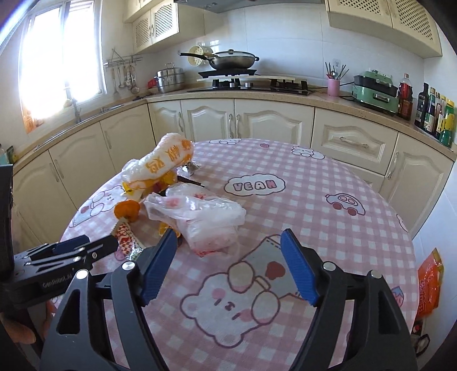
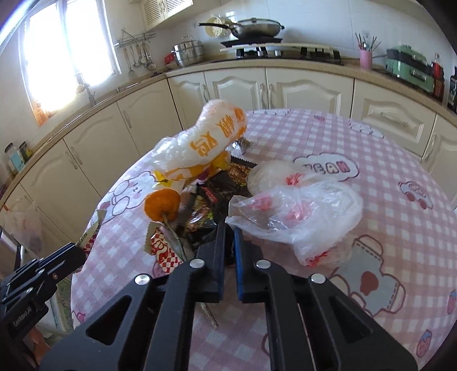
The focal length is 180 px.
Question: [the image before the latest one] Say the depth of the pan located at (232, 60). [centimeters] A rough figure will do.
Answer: 91 cm

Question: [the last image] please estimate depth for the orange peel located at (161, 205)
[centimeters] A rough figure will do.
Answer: 16 cm

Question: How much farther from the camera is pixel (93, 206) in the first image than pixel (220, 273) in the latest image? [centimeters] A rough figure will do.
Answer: 18 cm

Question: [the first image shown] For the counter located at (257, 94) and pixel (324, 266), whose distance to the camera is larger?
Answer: the counter located at (257, 94)

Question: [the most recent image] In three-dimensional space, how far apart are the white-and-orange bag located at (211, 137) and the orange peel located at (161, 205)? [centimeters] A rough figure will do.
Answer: 8 cm

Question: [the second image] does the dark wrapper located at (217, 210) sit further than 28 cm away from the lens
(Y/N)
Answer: N

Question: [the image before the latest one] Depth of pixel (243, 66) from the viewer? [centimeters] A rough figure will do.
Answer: 96 cm

